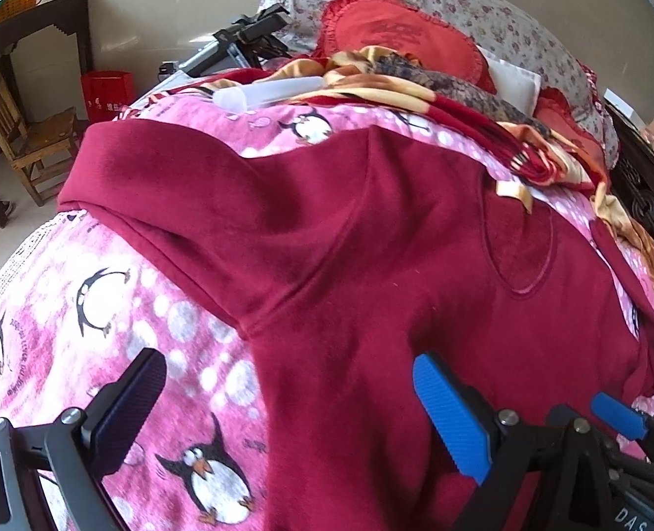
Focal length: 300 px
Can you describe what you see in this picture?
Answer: A dark red long-sleeved top is spread out on a pink penguin-patterned blanket on a bed, with pillows and a striped cloth behind it and gripper jaws in the foreground.
5.7 cm — is the bedspread seen at (103, 322) closer than that to the camera?
Answer: no
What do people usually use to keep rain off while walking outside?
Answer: An umbrella
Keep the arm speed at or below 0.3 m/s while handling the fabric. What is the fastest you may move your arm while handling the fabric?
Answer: 0.3 m/s
Give me the difference in range between the spot seen at (247, 34) and pixel (456, 349), the first being farther. [cm] Roughly is fine.
Answer: 18 cm
How much distance lies between pixel (528, 362) and the bedspread seen at (103, 322), point to point? [cm] Roughly is fine.
Answer: 31 cm
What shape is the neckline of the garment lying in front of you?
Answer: V-shaped
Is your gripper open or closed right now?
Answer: The gripper is open, with its jaws spread apart.
the depth at pixel (335, 444)? [cm] Roughly is fine.
Answer: 12 cm
